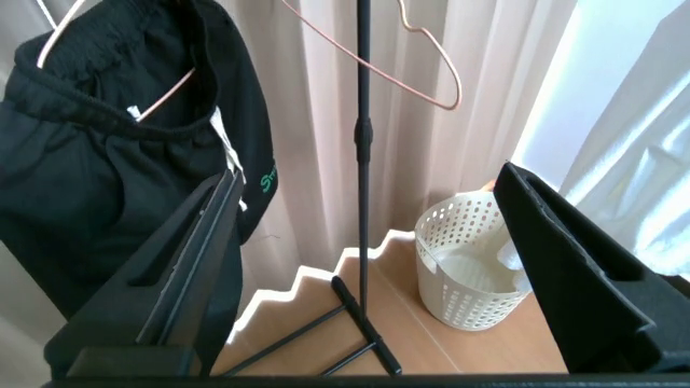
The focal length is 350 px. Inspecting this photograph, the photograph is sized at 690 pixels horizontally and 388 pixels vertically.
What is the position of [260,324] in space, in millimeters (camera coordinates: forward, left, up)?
(1267, 284, -469)

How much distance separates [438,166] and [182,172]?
3.477 feet

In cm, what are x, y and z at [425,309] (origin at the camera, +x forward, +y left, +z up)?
(128.5, -31.1, -42.2)

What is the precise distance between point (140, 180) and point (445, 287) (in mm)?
873

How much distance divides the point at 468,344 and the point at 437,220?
0.431 meters

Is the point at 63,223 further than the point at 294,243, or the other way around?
the point at 294,243

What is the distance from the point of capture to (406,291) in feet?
4.408

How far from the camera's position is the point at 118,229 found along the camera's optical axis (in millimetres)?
373

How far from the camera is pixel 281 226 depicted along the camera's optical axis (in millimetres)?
1113

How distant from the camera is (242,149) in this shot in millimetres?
630

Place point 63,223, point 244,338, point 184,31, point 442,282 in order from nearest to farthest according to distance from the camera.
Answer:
1. point 63,223
2. point 184,31
3. point 442,282
4. point 244,338

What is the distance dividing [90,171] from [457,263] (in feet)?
4.189

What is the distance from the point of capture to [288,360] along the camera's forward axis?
3.861 ft

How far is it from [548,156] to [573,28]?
520mm

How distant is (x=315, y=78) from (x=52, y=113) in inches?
22.22

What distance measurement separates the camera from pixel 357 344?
120.4 centimetres

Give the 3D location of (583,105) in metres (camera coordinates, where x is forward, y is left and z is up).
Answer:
(1.297, -0.905, 0.330)

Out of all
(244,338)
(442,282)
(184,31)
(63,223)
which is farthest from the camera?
(244,338)

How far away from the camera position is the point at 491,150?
150.5 cm

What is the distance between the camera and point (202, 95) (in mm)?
468

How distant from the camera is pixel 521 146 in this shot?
1618 millimetres

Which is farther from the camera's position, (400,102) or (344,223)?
(344,223)
